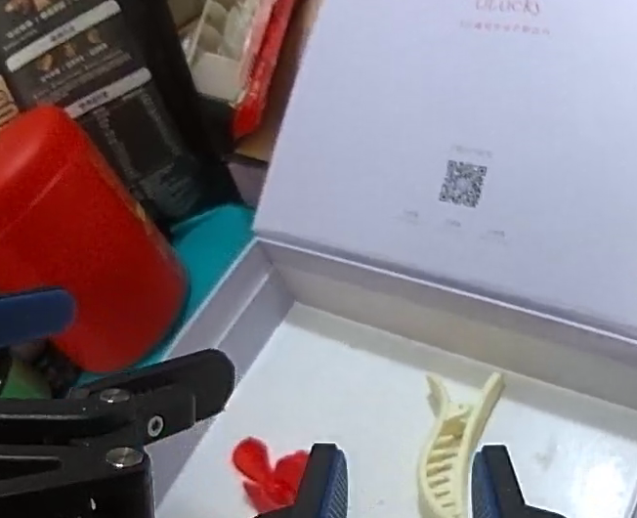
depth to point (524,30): 0.25 meters
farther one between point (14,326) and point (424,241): Point (424,241)
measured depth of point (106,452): 0.10 meters
